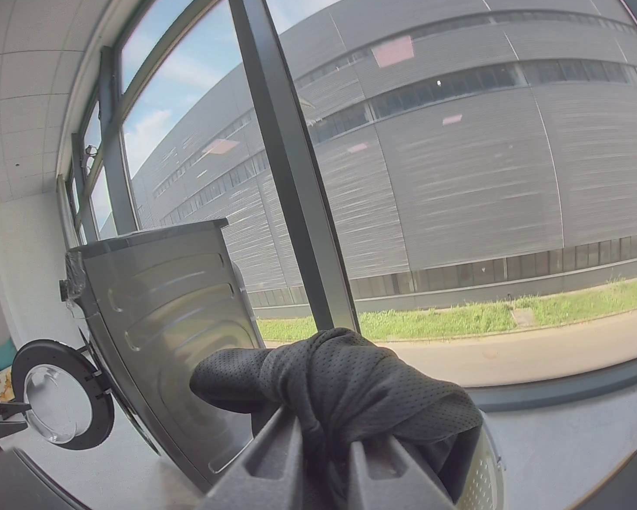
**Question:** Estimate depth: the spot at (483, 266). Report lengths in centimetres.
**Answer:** 57.2 centimetres

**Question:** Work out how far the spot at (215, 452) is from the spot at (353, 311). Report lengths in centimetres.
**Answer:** 60.1 centimetres

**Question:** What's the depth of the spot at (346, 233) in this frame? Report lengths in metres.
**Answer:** 0.734 metres

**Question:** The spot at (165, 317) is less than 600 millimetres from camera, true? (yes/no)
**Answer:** yes

